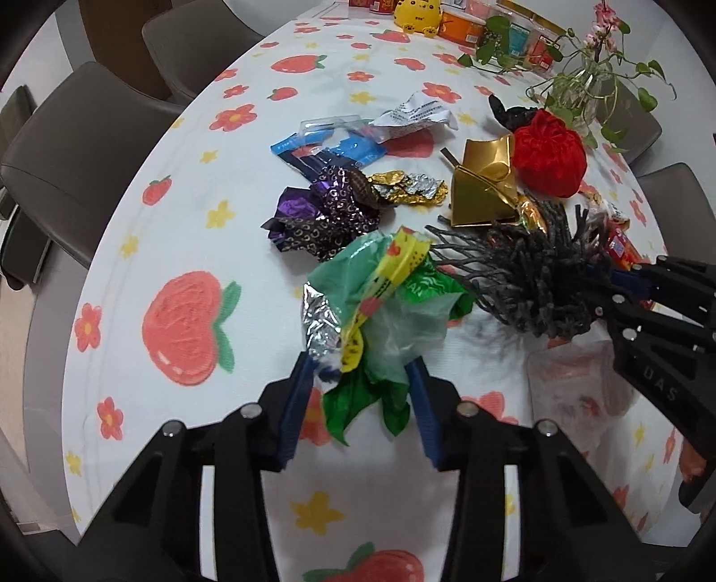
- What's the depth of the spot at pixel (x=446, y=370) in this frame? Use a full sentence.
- The depth of the spot at pixel (x=446, y=370) is 0.159 m.
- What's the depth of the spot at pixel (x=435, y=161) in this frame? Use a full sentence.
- The depth of the spot at pixel (x=435, y=161) is 0.221 m.
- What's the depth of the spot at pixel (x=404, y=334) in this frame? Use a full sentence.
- The depth of the spot at pixel (x=404, y=334) is 0.110 m.
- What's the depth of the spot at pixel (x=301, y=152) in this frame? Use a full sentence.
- The depth of the spot at pixel (x=301, y=152) is 0.209 m.
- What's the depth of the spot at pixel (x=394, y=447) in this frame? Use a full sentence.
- The depth of the spot at pixel (x=394, y=447) is 0.140 m.
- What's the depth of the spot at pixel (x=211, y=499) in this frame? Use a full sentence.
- The depth of the spot at pixel (x=211, y=499) is 0.116 m.
